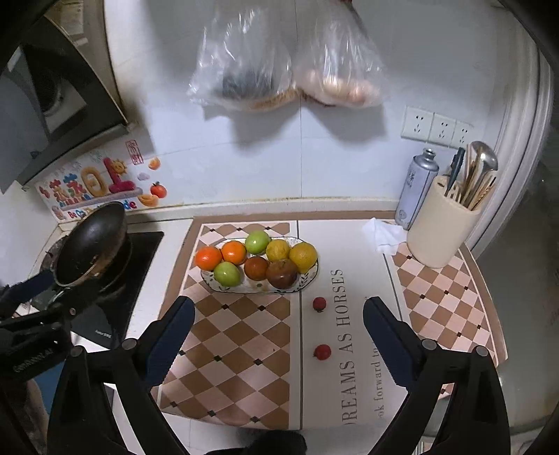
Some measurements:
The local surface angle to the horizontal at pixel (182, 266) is 0 degrees.
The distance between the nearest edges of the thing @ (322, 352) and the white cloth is 28.6 cm.
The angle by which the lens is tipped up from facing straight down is 45 degrees.
